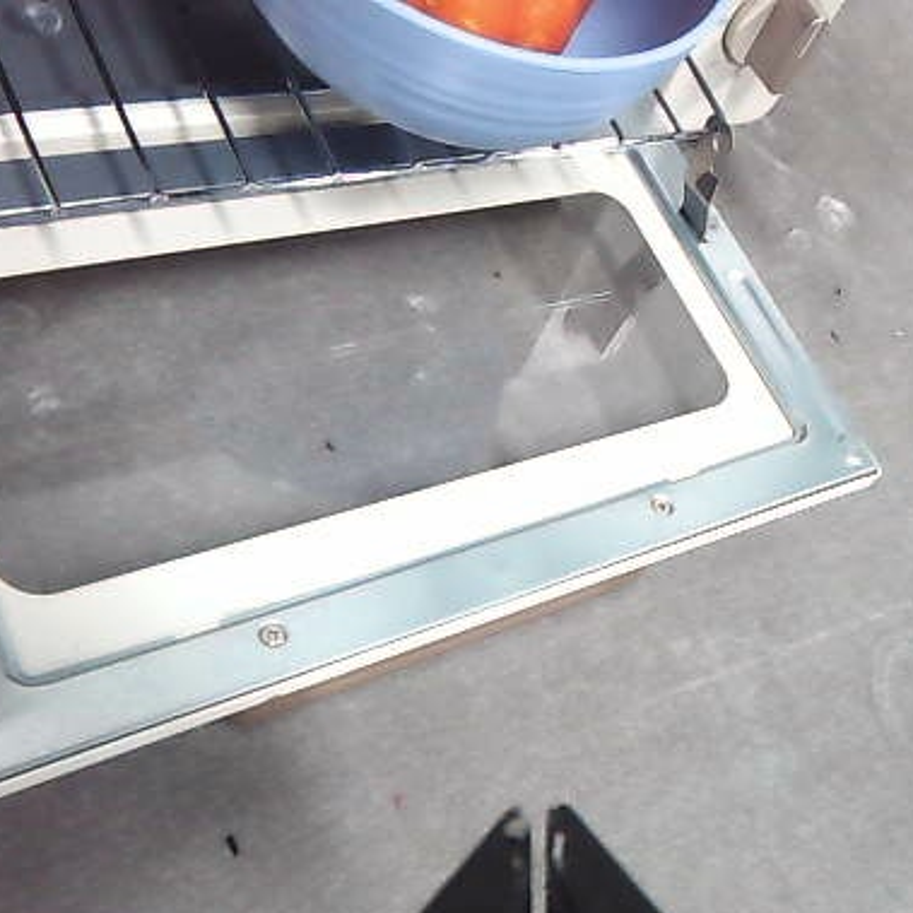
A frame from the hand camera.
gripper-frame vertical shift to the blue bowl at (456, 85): 8.9 cm up.
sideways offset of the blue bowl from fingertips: 2.1 cm to the left.
